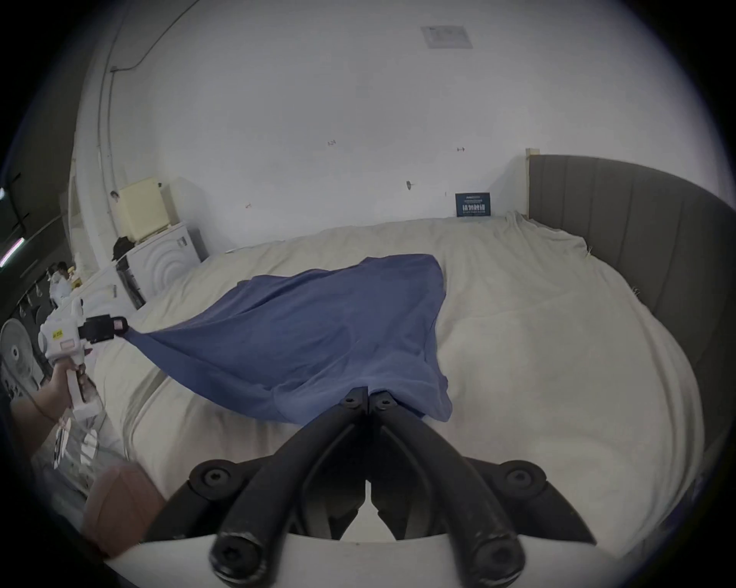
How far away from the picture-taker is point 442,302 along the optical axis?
15.73 inches

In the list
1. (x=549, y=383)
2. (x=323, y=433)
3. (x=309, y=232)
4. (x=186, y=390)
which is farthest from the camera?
(x=309, y=232)

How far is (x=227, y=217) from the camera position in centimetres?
125.6

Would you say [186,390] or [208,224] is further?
[208,224]

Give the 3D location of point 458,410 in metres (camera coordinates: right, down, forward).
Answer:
(0.111, 0.142, 0.228)

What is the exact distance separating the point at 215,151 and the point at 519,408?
1.797 meters

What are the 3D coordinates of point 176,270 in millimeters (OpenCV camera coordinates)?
(-1350, -171, 1143)

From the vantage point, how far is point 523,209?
86.9 cm

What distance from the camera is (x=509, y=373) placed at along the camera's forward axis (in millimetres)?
245

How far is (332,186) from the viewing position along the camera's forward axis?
1.035 metres

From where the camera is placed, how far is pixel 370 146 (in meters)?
0.892

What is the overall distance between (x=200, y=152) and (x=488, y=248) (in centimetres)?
179.6

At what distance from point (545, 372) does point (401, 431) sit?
11.25 inches

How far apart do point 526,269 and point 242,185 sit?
1485mm

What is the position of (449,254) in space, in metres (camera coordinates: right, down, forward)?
(0.227, -0.112, 0.576)

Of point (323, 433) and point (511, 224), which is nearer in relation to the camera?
point (323, 433)

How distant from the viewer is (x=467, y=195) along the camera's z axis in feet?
3.006

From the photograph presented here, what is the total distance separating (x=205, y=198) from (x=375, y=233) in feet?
4.373

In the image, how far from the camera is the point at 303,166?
0.999 metres

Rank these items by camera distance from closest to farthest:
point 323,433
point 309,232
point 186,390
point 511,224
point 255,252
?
point 323,433 < point 186,390 < point 511,224 < point 255,252 < point 309,232

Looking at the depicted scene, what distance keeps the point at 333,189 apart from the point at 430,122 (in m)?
0.591

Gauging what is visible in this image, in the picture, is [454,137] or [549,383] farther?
[454,137]

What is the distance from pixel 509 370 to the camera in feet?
0.815
